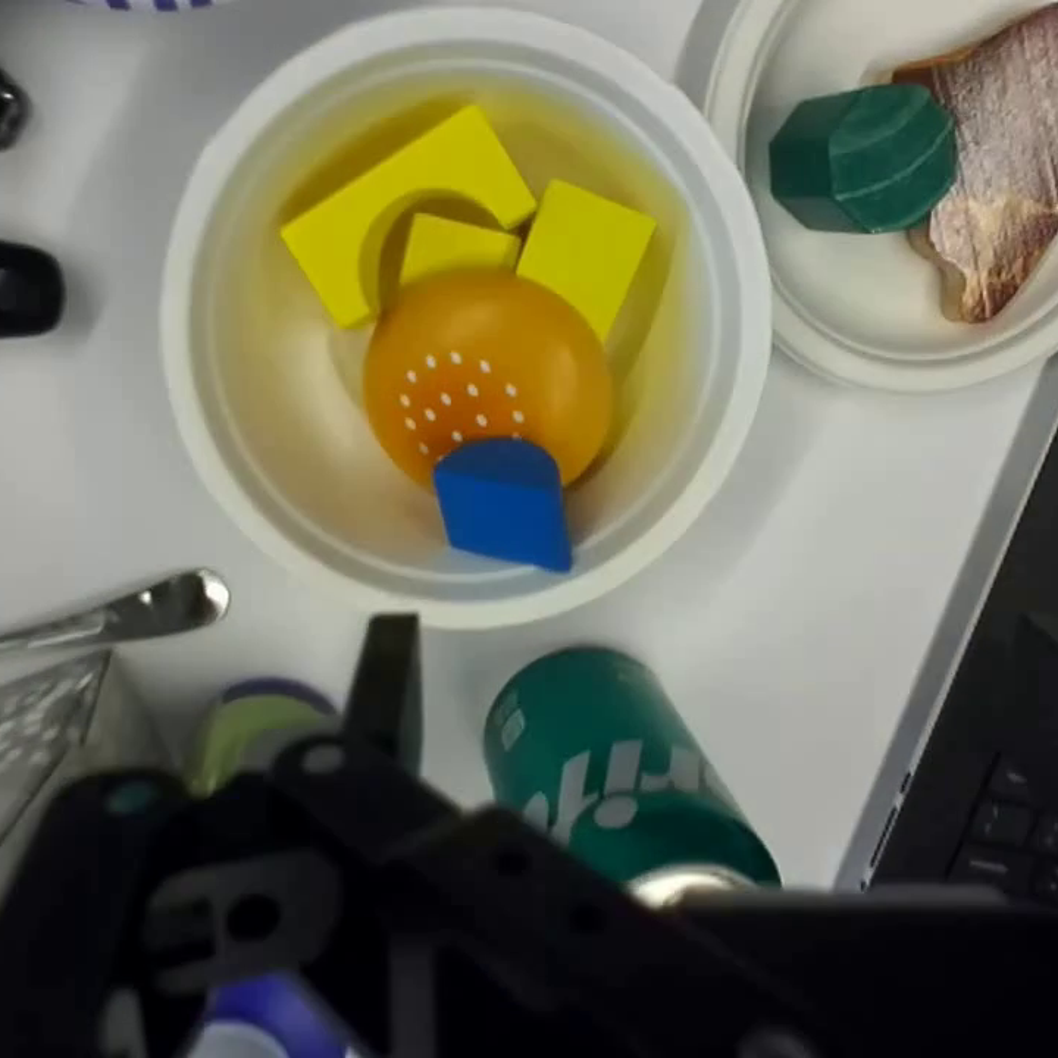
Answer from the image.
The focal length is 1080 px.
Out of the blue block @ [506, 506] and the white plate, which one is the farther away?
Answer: The farther one is the white plate.
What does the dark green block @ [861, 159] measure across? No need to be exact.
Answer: Something like 51 millimetres.
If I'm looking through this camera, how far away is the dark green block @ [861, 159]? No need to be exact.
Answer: About 294 millimetres from the camera.
